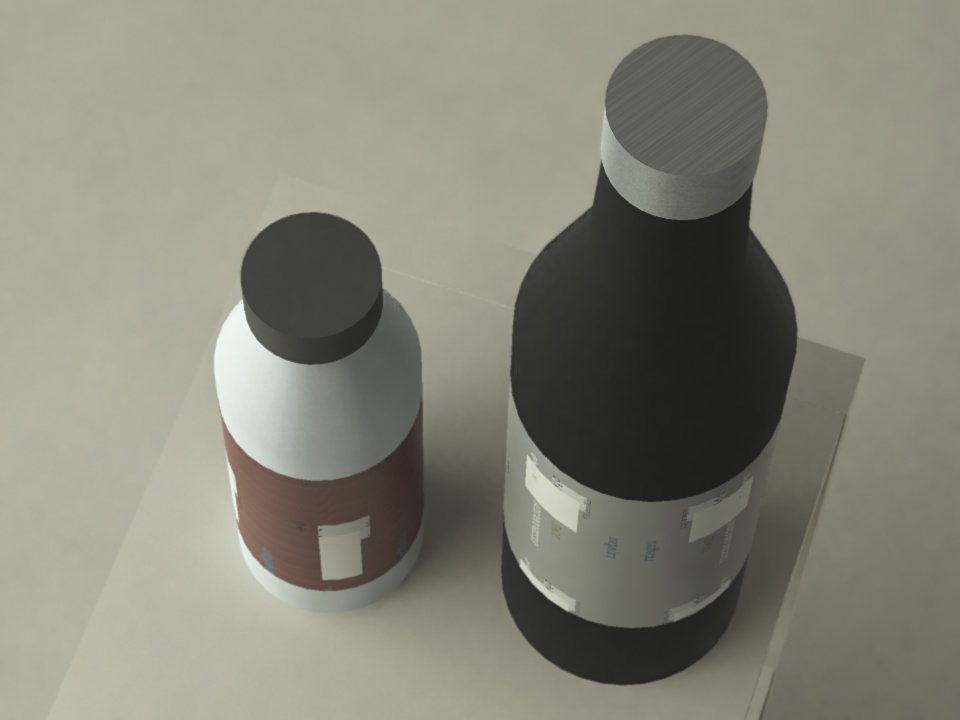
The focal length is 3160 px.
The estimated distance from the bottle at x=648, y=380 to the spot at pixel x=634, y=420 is 0.012 metres.
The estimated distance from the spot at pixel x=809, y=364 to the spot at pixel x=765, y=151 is 0.488 metres.
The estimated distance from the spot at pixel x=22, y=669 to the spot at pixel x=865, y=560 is 0.324 metres.
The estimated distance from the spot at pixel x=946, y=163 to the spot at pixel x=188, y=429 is 0.563 metres.
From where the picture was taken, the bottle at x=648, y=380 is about 0.637 metres away.
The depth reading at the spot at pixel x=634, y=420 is 0.646 metres.
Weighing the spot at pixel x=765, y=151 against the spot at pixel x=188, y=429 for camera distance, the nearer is the spot at pixel x=188, y=429.
